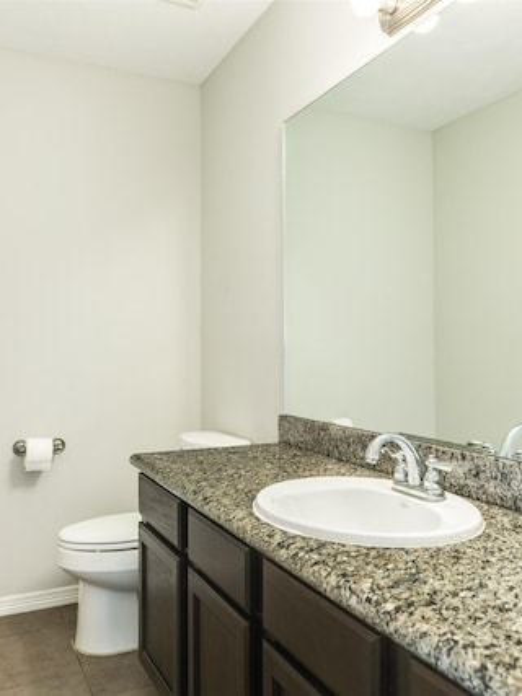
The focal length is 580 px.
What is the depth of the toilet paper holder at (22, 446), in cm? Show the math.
Opposite edges: (12, 448), (66, 445)
True span ≈ 24.2 cm
Span in the image = √((66 − 12)² + (448 − 445)²) = 54 px
Distance from the camera = focal length × true span ÷ span in the image = 580 × 24.2 ÷ 54 = 259.9 cm
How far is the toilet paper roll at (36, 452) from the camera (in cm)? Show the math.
Opposite edges: (38, 437), (38, 472)
True span ≈ 15.1 cm
Span in the image = 472 − 437 = 35 px
Distance from the camera = focal length × true span ÷ span in the image = 580 × 15.1 ÷ 35 = 250.2 cm
